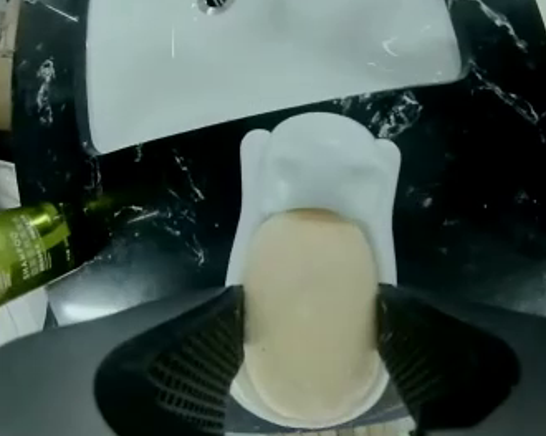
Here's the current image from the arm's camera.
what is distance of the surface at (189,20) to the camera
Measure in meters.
~0.154 meters
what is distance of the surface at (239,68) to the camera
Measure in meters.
~0.153 meters
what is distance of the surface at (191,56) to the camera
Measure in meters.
~0.160 meters
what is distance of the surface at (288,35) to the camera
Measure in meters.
~0.141 meters
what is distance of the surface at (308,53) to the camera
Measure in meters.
~0.141 meters
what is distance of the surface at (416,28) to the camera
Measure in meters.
~0.119 meters
